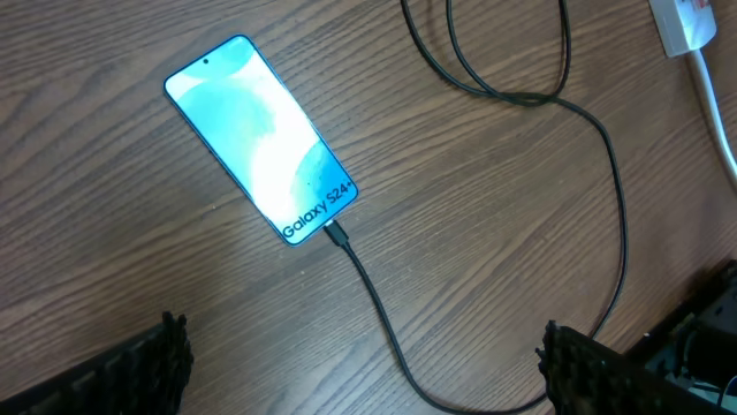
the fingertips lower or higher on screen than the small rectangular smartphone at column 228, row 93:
lower
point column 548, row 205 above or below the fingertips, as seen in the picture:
above
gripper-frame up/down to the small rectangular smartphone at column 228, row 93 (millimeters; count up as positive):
26
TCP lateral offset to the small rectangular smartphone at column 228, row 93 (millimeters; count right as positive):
-106
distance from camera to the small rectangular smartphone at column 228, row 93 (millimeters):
282
